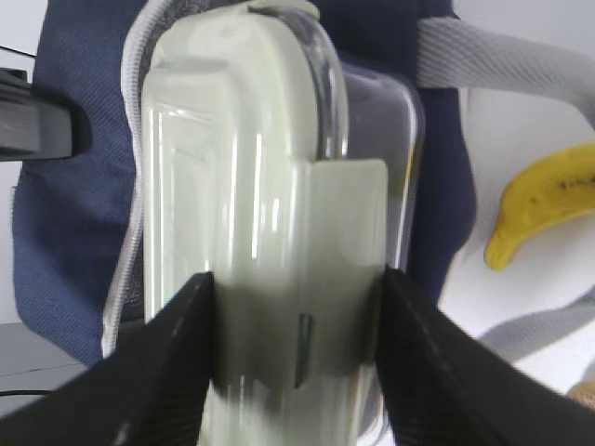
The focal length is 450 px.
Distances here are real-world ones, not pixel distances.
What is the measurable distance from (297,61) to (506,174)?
24.7cm

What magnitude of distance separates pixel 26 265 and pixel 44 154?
5.9 centimetres

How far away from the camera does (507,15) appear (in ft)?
1.006

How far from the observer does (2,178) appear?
601 millimetres

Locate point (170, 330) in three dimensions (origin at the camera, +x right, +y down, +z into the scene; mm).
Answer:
(-25, 24, 87)

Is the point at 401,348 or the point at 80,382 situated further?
the point at 401,348

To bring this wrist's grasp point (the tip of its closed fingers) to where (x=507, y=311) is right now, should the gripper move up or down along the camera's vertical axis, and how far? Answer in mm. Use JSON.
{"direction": "down", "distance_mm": 41}

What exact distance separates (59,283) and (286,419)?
16.4 cm

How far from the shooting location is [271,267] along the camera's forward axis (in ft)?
0.299

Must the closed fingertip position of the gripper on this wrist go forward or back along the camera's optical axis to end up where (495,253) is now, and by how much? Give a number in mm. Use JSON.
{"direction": "forward", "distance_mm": 169}

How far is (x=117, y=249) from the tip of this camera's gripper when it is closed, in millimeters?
128

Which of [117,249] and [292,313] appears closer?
[292,313]

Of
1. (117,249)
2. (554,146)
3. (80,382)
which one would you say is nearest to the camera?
(80,382)

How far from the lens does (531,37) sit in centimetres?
29.5

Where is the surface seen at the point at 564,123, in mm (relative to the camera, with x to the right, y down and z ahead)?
(159, -50, 276)

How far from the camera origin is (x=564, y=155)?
25.0cm

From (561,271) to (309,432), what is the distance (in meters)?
0.231

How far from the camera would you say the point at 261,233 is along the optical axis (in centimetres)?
9.2

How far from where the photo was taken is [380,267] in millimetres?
101

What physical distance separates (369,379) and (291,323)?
30mm

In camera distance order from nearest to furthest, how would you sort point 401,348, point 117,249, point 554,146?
point 401,348
point 117,249
point 554,146

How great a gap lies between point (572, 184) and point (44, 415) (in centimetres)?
25.5

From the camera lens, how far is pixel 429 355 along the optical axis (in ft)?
0.261

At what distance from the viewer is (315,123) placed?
86 mm

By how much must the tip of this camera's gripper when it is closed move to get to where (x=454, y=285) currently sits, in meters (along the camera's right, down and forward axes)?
(0.107, 0.029, 0.194)

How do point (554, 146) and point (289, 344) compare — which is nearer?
point (289, 344)

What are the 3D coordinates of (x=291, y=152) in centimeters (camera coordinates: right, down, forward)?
(-0.2, -1.0, 8.6)
